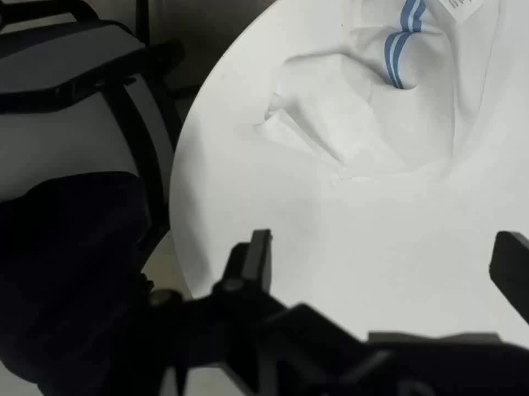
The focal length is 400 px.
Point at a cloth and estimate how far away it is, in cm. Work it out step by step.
Position in the image: (376, 102)
Edge pixels: (275, 89), (483, 89)
Apparent span = 483 - 275 = 208 px
True span ~ 26.3 cm
Distance = focal length * true span / apparent span = 400 * 26.3 / 208 = 50.6 cm
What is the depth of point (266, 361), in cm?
9.8
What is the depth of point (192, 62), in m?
1.380
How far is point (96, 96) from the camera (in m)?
0.751
